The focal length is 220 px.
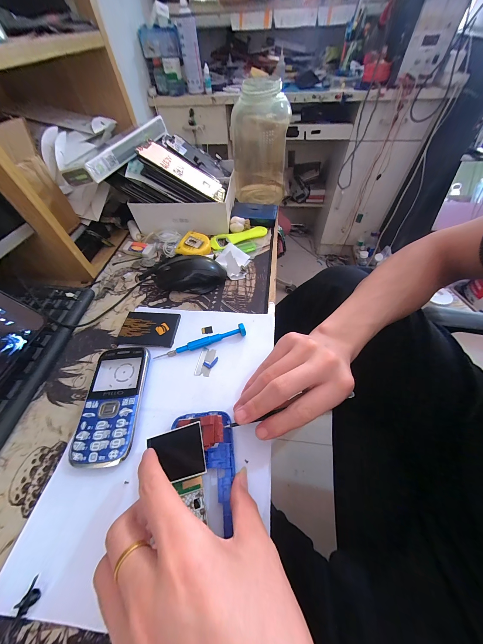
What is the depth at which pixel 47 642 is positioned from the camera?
0.151m

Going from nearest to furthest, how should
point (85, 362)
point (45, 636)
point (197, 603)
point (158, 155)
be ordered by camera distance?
point (197, 603) < point (45, 636) < point (85, 362) < point (158, 155)

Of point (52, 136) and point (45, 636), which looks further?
point (52, 136)

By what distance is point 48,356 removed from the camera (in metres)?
0.277

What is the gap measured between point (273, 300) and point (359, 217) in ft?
4.545

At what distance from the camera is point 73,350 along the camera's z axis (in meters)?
0.289

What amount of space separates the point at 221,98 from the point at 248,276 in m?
0.901

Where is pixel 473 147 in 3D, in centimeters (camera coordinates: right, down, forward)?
(104.1, -78.0, 96.3)

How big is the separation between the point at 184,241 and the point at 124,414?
28.3 centimetres

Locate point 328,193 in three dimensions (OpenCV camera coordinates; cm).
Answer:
(62.7, -92.9, 155.7)

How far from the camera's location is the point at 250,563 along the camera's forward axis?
0.125 metres

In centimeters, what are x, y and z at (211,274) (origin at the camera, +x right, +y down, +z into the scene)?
(-4.9, -7.6, 34.6)

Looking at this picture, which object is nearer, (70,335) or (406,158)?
(70,335)

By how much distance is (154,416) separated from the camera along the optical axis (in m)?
0.235

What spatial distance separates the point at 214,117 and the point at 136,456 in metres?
1.200

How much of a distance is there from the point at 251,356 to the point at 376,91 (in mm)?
1354

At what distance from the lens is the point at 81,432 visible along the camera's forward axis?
0.714ft

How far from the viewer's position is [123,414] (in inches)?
8.87

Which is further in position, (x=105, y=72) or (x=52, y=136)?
(x=105, y=72)

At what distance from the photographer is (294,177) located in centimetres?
150.3

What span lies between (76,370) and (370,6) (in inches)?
44.51

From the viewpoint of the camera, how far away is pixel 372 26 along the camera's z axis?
2.222ft

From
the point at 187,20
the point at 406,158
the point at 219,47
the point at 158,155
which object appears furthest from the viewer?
the point at 406,158
